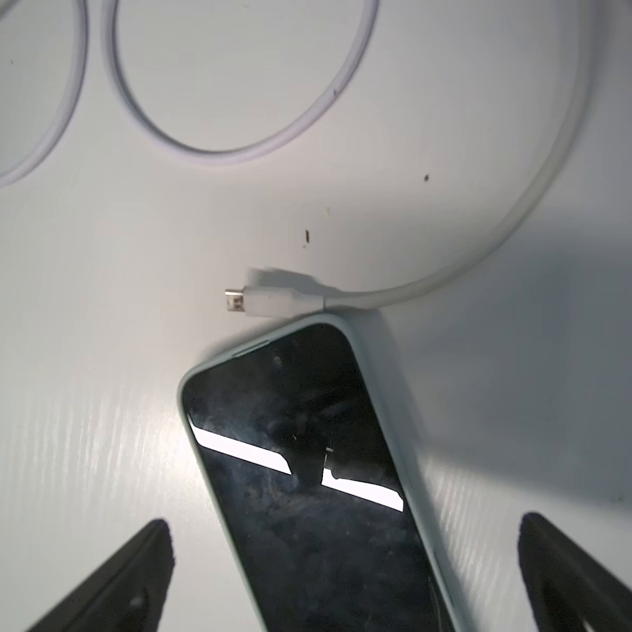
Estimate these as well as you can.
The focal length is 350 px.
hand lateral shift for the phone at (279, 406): left: 0.9 inches
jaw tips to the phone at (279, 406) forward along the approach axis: 1.7 inches
